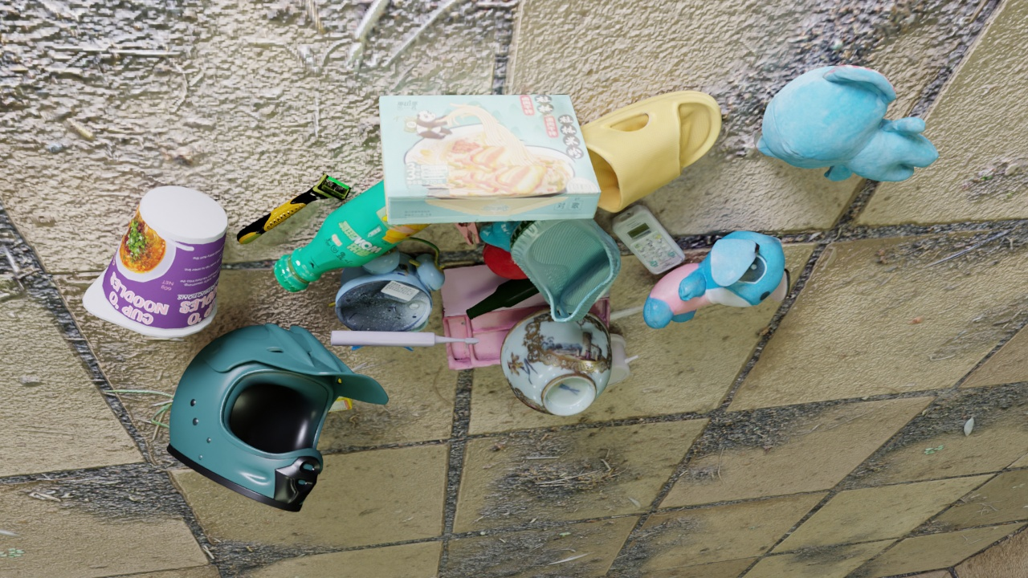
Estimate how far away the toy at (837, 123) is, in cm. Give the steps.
Edges: (756, 145), (937, 149)
Real span ~ 19.0 cm
Span in pixels = sqrt((937 - 756)**2 + (149 - 145)**2) = 181 px
Focal length ~ 740 px
Depth = focal length * real span / span in pixels = 740 * 19.0 / 181 = 77.7 cm
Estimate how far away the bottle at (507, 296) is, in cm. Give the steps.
Edges: (467, 315), (532, 282)
Real span ~ 9.3 cm
Span in pixels = sqrt((532 - 467)**2 + (315 - 282)**2) = 73 px
Depth = focal length * real span / span in pixels = 740 * 9.3 / 73 = 94.3 cm
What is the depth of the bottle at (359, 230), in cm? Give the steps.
Edges: (275, 276), (426, 224)
Real span ~ 17.6 cm
Span in pixels = sqrt((426 - 275)**2 + (276 - 224)**2) = 160 px
Depth = focal length * real span / span in pixels = 740 * 17.6 / 160 = 81.4 cm
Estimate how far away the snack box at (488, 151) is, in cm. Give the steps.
Edges: (382, 160), (589, 154)
Real span ~ 19.7 cm
Span in pixels = sqrt((589 - 382)**2 + (160 - 154)**2) = 207 px
Depth = focal length * real span / span in pixels = 740 * 19.7 / 207 = 70.4 cm
